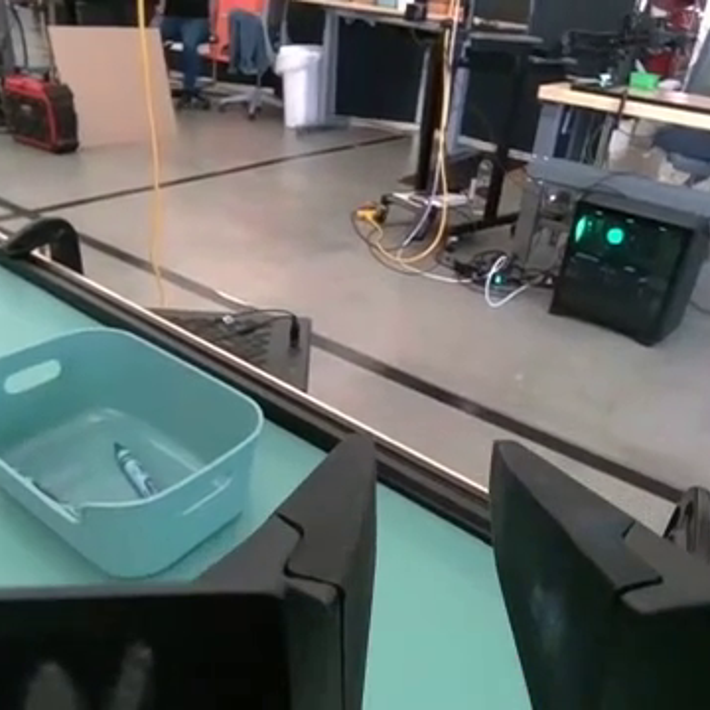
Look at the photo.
Is it necessary for the teal tray at (89, 411) to move right to become aligned with the motionless gripper?
yep
Is the blue-grey crayon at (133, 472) currently to the right of your hand?
nope
